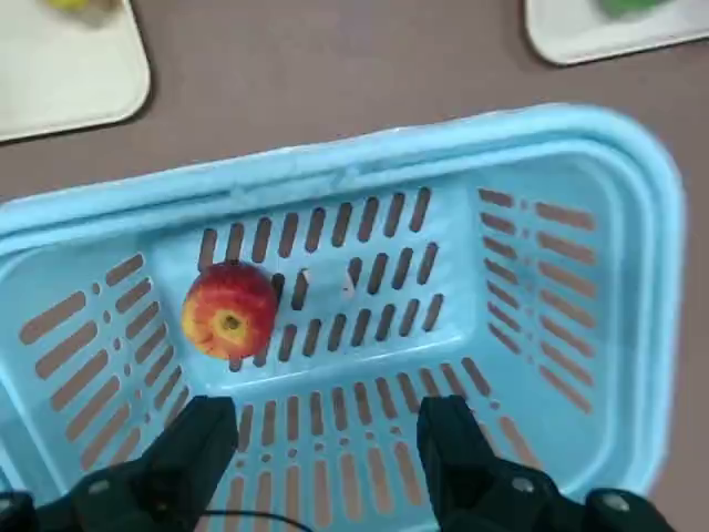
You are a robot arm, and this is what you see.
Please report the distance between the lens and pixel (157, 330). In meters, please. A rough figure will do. 0.33 m
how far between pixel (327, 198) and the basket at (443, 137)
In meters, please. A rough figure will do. 0.19 m
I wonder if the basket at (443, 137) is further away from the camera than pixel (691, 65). no
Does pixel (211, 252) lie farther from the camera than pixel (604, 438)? yes
